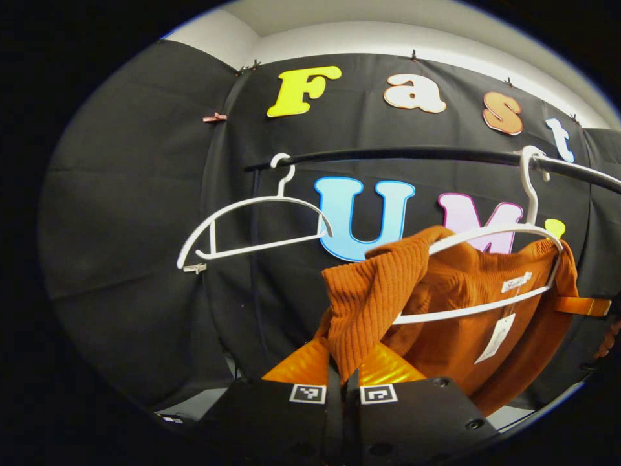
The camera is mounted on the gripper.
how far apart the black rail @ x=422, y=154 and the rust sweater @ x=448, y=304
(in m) Roughly 0.190 meters
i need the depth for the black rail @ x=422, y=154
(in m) Roughly 0.197 meters
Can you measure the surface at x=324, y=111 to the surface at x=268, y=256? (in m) Roughly 0.681 meters
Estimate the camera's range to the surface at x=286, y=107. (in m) Roughly 0.705 meters
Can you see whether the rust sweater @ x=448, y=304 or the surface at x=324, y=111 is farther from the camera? The surface at x=324, y=111
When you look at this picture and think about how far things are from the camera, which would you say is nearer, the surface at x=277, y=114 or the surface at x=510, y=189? The surface at x=510, y=189
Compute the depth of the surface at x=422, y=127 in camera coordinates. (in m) Roughly 0.558 meters
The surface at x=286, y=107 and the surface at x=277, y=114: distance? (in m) Roughly 0.052 meters
